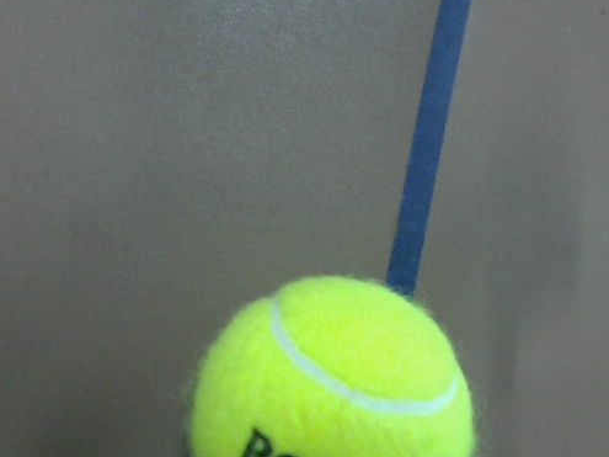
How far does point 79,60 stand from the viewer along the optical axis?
0.163m

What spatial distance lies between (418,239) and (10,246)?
120 millimetres

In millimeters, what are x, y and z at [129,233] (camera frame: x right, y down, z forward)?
(-50, 1, 168)

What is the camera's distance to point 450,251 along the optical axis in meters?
0.182

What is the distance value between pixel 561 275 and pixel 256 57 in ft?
0.403

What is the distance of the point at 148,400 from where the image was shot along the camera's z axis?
0.562 ft

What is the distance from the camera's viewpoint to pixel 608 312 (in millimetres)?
192

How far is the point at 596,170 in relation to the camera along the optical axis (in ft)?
0.617

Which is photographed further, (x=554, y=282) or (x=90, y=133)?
(x=554, y=282)

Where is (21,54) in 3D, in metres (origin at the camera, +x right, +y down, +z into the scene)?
(-0.079, -0.049, 0.161)

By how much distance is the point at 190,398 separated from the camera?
6.80 inches

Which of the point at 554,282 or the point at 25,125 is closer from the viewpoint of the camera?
the point at 25,125

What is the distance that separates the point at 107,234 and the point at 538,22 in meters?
0.152

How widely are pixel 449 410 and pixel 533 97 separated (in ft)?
0.365

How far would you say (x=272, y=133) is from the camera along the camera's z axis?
17.2 centimetres

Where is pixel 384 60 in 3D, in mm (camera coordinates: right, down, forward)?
(25, -53, 176)

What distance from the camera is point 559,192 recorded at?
0.187 metres

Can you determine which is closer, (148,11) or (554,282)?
(148,11)

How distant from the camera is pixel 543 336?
18.8cm

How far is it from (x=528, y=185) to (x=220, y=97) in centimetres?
10.3

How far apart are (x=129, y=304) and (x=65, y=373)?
0.084 feet
